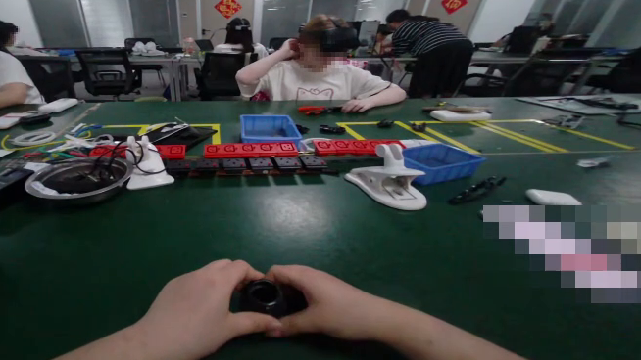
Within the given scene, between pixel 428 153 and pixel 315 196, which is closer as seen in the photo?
pixel 315 196

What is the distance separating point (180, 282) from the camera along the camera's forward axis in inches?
10.41

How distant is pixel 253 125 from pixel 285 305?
62.1cm

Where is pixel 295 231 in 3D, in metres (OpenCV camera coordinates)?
(-0.038, 0.097, 0.470)

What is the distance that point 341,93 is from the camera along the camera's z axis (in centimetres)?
132.8

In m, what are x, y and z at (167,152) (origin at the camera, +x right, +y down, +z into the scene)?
(-0.300, -0.068, 0.562)

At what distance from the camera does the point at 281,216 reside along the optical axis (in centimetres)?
49.6

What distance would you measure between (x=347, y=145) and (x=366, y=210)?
0.700ft

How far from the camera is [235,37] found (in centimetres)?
205.9

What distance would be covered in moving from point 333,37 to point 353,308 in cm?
113.1

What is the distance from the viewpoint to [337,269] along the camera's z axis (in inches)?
16.70

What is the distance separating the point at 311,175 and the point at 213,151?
205mm

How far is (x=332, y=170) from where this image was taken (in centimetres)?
66.1

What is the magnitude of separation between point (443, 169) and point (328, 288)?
0.429 meters

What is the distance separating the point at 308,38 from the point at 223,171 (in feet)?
3.057

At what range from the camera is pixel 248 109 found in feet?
3.857

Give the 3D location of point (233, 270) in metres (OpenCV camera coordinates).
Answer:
(-0.079, 0.109, 0.289)

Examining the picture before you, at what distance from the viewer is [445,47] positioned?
3267mm

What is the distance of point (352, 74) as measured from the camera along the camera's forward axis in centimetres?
129.4
